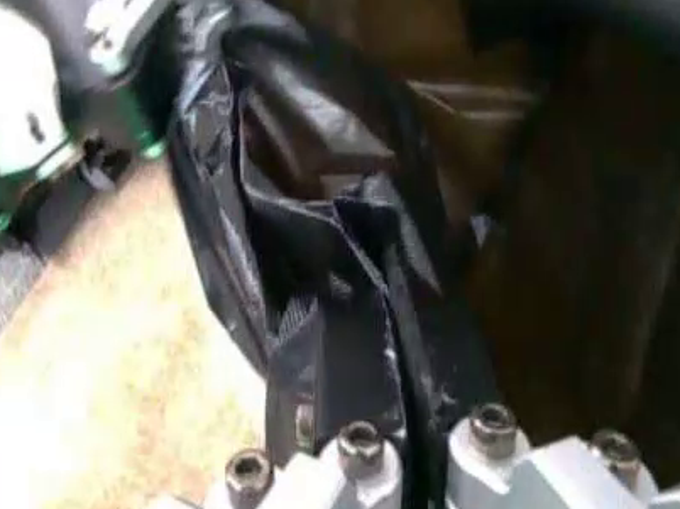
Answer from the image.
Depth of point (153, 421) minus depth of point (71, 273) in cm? I'd say -14.5 cm.
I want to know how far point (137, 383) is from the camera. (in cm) Somewhere near 65.9 cm.
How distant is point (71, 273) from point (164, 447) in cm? About 28.6 cm apart.
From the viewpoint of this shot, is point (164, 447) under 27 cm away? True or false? False
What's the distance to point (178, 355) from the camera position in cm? Roughly 64.6 cm.
